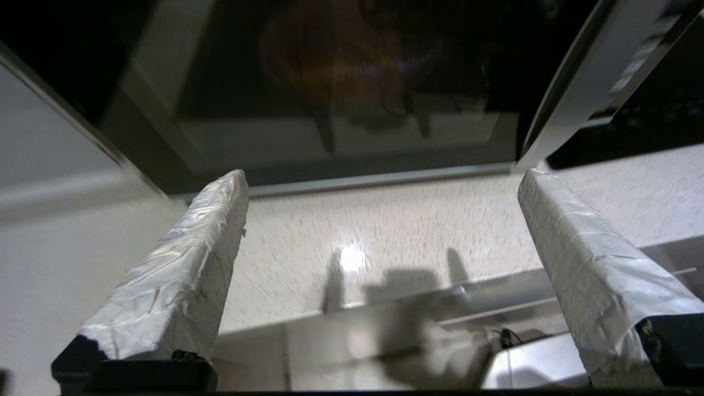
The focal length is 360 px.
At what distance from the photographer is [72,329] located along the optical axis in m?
0.35

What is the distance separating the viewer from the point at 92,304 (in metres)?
0.36

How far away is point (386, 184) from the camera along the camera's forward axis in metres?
0.40

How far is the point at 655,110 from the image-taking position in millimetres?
409

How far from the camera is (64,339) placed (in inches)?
13.69

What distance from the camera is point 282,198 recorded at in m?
0.40

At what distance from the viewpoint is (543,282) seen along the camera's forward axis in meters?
0.34

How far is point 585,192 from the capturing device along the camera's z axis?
0.38 meters
